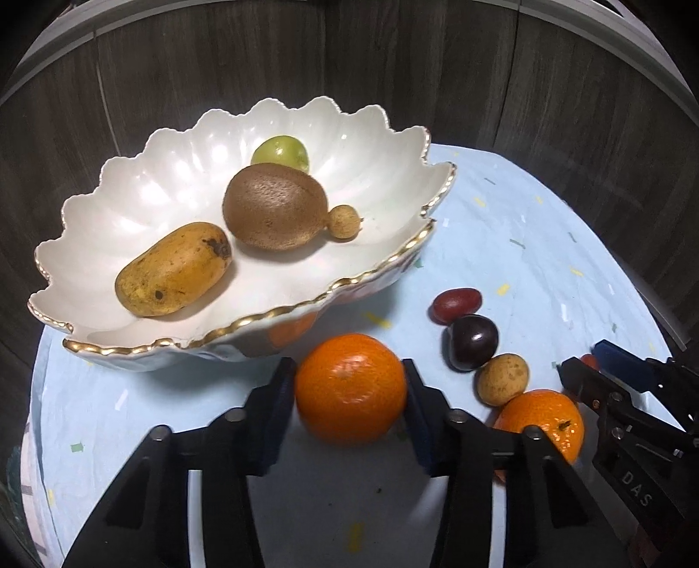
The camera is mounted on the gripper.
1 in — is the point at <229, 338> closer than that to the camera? No
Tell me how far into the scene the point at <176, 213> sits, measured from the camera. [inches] 7.7 in
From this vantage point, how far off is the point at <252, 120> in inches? 8.8 in
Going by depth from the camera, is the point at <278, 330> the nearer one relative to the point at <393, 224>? Yes
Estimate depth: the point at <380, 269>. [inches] 3.3 in
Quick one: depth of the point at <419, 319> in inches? 5.7 in
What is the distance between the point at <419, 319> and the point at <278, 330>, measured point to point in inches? 3.8 in
